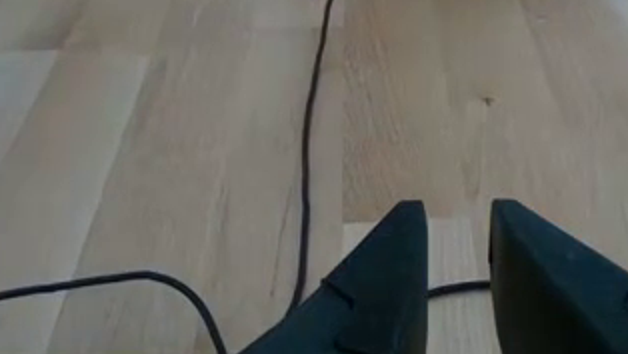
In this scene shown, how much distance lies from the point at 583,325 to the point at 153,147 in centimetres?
21.4

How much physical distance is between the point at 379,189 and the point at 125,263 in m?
0.087

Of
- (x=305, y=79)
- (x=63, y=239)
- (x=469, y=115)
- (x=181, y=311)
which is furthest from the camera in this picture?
(x=305, y=79)

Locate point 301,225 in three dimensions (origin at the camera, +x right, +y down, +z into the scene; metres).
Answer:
(-0.004, 0.016, 0.226)

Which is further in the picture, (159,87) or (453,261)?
(159,87)

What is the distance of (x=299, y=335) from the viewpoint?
65mm

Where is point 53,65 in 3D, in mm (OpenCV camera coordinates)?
(-114, -50, 300)

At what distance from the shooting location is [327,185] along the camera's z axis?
23.6cm

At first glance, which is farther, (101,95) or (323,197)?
(101,95)

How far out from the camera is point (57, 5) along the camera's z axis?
33.4 cm

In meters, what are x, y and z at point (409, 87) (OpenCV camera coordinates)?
(0.040, -0.038, 0.269)

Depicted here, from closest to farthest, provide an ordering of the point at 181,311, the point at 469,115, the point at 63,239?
the point at 181,311, the point at 63,239, the point at 469,115

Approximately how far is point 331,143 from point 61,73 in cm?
12.8

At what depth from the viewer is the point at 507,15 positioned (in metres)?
0.298

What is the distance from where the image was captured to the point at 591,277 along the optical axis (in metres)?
0.075

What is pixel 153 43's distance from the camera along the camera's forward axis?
0.306m

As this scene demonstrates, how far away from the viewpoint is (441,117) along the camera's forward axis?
0.834 ft

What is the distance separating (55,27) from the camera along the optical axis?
0.321m

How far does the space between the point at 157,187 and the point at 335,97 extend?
77 millimetres

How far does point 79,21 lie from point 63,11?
0.015 metres

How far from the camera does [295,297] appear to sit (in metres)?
0.206

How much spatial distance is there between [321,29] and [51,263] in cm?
15.1
